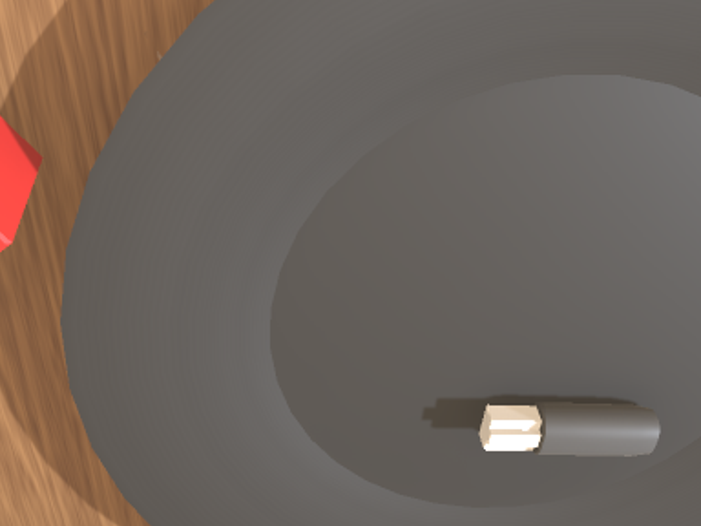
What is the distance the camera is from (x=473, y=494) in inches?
11.80

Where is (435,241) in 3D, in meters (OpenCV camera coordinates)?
(0.022, -0.005, 0.245)

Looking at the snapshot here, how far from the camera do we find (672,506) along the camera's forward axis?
0.998 feet

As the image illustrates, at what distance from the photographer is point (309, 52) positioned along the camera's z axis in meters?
0.204

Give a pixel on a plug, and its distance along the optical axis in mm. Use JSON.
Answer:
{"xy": [572, 428], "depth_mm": 271}

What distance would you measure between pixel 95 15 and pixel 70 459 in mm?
140

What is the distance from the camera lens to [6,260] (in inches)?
9.42

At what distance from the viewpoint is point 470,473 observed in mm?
294

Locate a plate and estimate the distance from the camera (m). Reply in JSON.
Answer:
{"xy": [497, 241], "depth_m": 0.247}

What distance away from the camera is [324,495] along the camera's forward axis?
28.9 centimetres

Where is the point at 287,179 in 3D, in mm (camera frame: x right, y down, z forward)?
(-15, -20, 226)

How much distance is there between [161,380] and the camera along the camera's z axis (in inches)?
9.89

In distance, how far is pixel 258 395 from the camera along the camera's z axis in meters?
0.265

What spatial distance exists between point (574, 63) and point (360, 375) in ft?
0.337
